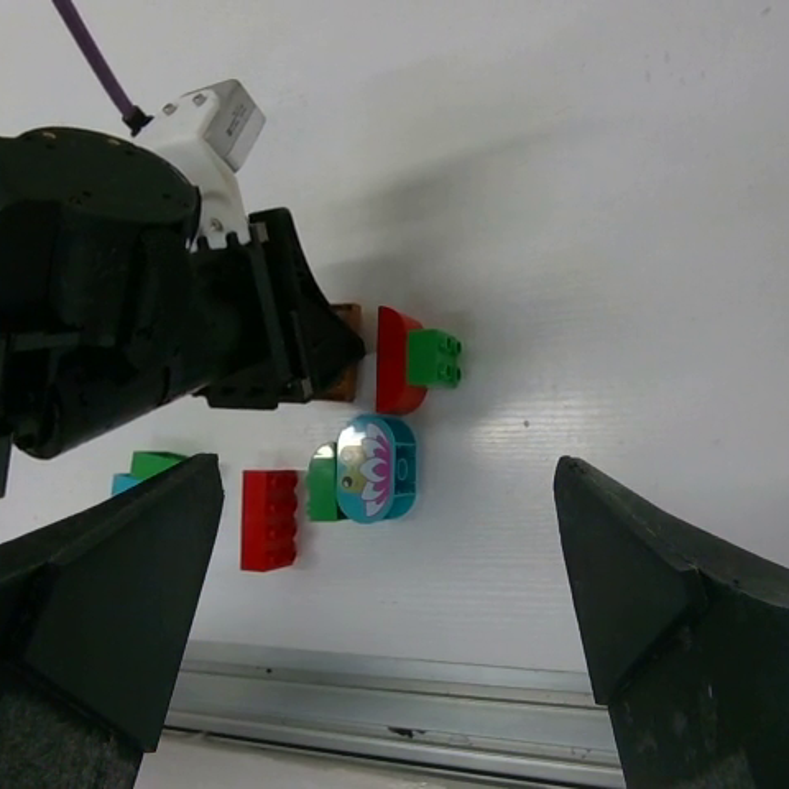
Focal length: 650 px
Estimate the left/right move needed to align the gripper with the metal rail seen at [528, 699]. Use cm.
Right by 7.3 cm
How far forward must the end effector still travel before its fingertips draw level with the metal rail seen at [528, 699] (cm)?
1.9 cm
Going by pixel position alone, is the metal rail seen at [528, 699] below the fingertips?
Yes
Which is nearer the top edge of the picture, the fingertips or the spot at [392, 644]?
The fingertips
